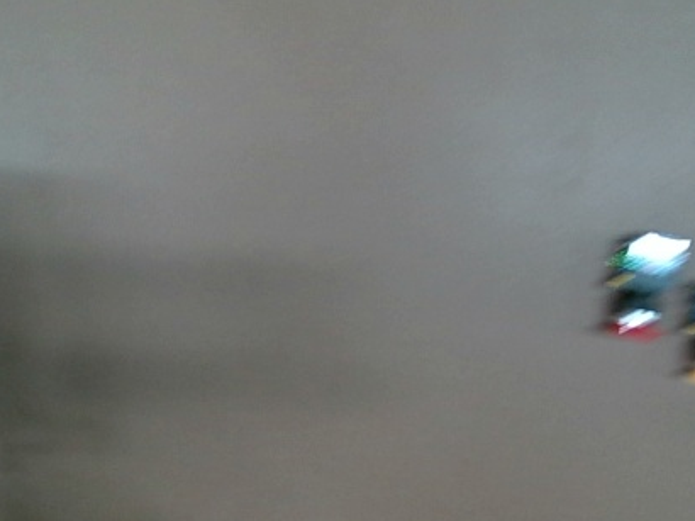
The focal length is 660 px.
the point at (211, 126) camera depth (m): 0.527
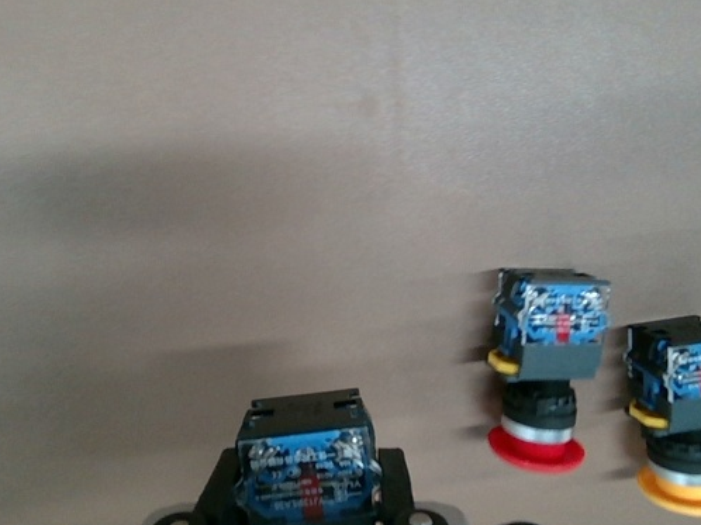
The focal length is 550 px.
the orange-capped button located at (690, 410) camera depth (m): 0.213
